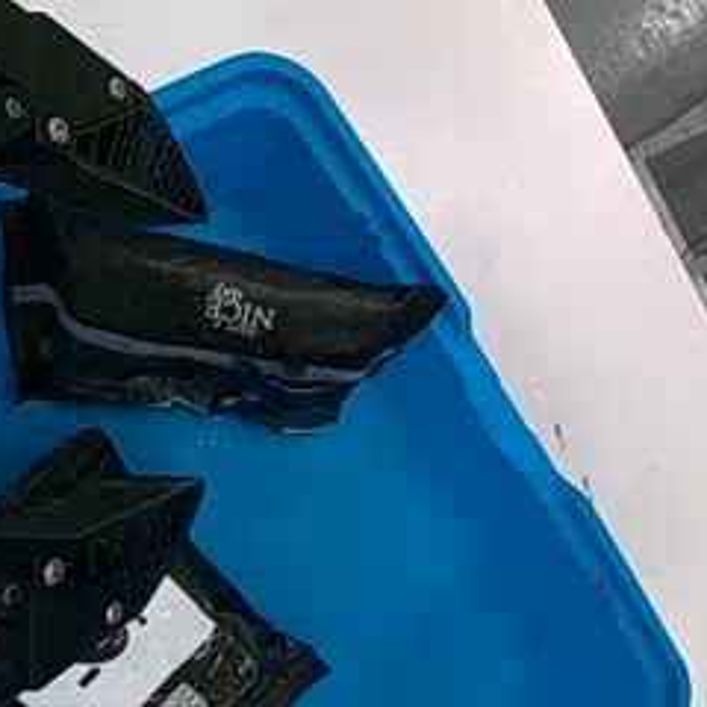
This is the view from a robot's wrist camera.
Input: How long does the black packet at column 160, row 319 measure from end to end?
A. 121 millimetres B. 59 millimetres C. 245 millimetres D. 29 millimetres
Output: A.
